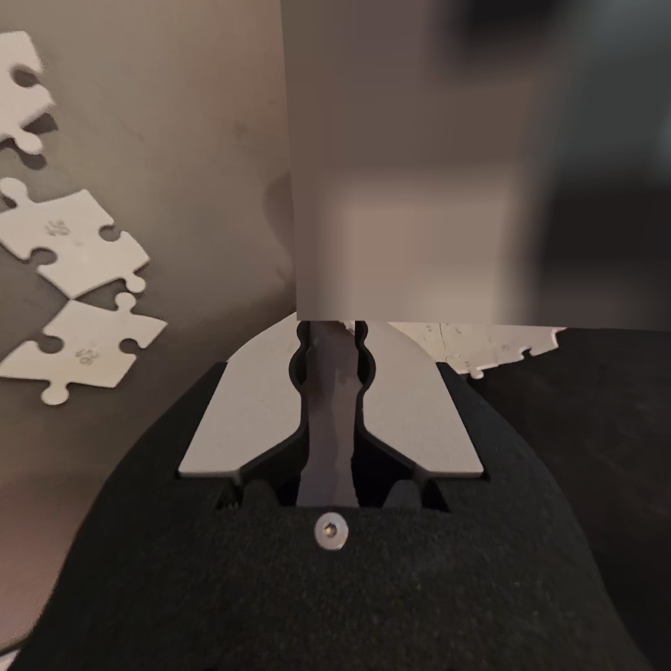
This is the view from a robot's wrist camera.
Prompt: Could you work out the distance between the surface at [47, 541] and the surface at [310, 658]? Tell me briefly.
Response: About 10.0 cm.

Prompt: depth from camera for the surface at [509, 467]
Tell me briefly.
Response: Looks like 6.3 cm.

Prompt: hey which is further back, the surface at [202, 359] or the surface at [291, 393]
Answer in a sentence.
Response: The farther one is the surface at [202, 359].

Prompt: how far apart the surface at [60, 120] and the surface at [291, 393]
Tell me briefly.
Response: Approximately 11.4 cm.

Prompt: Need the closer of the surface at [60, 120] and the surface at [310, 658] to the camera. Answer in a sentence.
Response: The surface at [310, 658] is nearer.

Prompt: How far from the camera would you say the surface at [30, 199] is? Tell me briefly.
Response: Looks like 8.5 cm.

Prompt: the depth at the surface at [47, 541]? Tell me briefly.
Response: Estimated at 8.6 cm.

